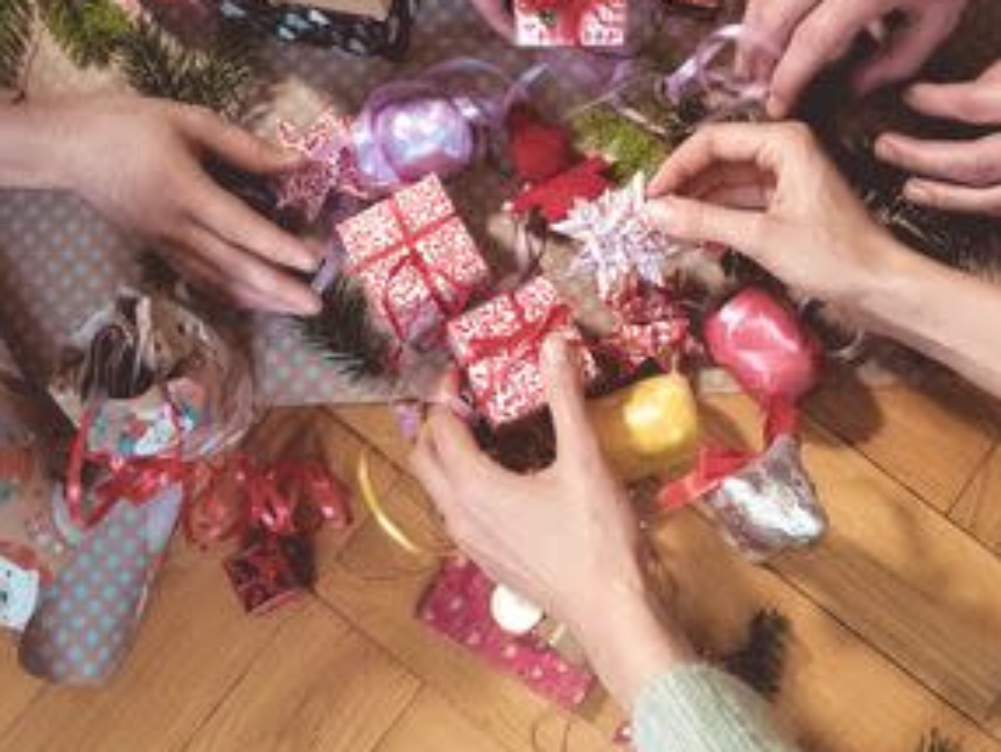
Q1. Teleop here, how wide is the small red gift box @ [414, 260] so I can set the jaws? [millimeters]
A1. 72

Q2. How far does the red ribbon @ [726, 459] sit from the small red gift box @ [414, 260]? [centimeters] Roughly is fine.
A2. 22

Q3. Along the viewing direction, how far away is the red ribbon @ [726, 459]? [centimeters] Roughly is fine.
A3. 113

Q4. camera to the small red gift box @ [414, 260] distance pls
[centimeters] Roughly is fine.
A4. 117

